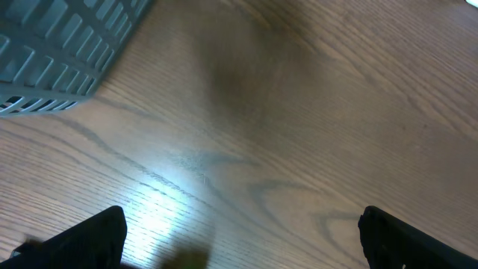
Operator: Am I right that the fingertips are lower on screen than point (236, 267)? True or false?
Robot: False.
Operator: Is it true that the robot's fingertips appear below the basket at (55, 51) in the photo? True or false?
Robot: True.
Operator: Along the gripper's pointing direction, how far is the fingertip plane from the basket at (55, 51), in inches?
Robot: The approach-axis offset between the TCP and the basket at (55, 51) is 4.4 in.
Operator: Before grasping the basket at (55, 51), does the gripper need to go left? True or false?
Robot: True.
